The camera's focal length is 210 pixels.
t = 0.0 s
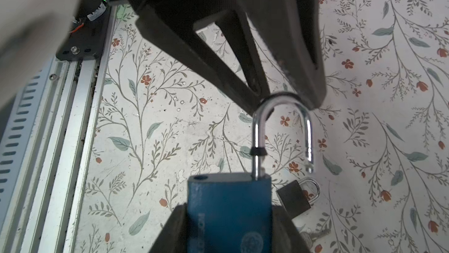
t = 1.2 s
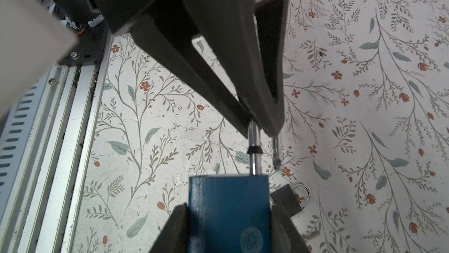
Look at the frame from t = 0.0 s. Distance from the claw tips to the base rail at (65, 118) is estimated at 12.4 in.
